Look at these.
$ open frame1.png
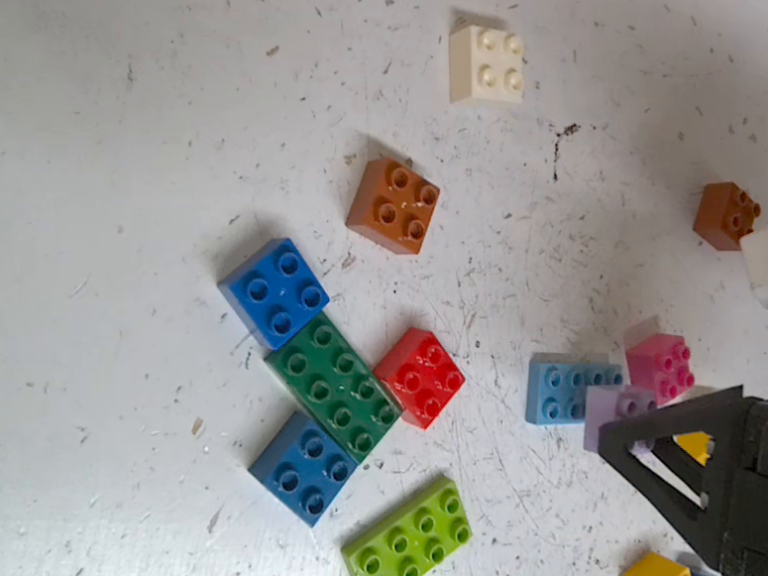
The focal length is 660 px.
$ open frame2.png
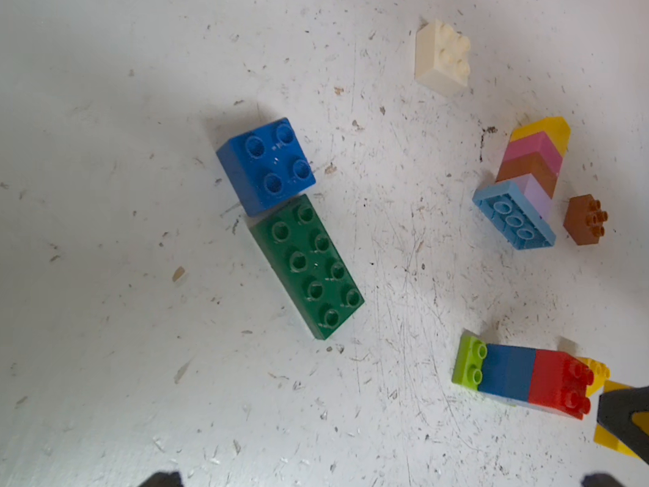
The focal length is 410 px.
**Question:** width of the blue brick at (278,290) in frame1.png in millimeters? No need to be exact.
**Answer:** 33 mm

